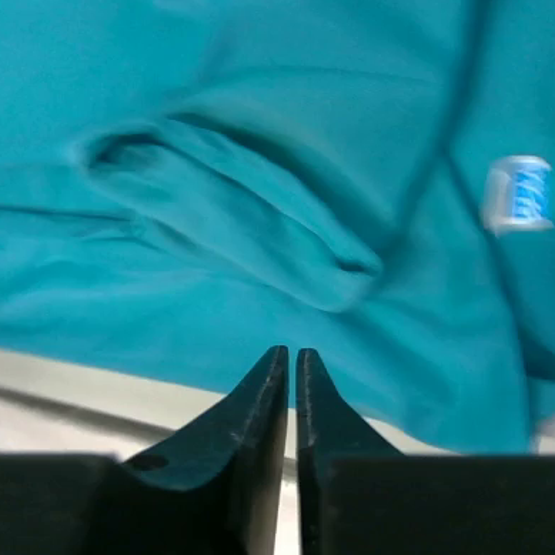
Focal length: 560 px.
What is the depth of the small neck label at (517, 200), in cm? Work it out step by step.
Real size ~ 2.8 cm
Endpoints: (516, 156), (518, 231)
Size in the image = sqrt((518 - 516)**2 + (231 - 156)**2) = 75 px
Distance = focal length * real size / size in the image = 560 * 2.8 / 75 = 20.9 cm
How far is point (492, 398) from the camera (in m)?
0.238
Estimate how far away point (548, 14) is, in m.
0.180
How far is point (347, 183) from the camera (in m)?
0.218
